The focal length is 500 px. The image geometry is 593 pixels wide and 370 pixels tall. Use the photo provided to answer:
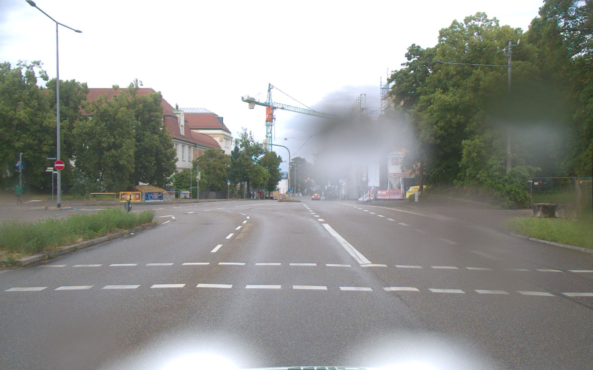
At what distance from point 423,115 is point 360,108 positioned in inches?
1396

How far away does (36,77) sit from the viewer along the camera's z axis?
168 ft

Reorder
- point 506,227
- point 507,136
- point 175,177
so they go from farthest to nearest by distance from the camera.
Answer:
1. point 175,177
2. point 507,136
3. point 506,227

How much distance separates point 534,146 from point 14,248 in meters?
39.2

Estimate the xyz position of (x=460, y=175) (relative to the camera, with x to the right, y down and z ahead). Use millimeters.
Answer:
(11952, -490, 37526)

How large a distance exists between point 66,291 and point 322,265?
175 inches

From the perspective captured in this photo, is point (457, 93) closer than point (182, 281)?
No

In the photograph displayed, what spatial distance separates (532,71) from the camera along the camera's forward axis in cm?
3781

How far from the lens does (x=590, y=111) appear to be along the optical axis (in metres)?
16.3

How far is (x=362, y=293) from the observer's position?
284 inches

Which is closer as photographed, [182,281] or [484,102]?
[182,281]

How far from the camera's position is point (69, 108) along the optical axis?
57.0m

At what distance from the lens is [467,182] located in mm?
37115

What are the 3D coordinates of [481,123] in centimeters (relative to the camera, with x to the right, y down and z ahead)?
(1325, -413, 3664)

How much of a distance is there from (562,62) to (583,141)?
11.6 feet

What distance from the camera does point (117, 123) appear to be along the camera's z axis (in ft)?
165

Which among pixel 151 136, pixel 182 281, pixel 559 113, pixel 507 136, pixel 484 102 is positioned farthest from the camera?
pixel 151 136

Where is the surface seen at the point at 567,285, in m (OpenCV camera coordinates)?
(4.35, 1.61, 8.13)

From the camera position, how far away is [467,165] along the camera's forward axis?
37.5m

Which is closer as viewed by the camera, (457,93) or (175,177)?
(457,93)

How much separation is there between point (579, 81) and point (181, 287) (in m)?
16.2

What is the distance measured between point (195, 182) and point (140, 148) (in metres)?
11.1

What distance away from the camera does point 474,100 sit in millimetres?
37137
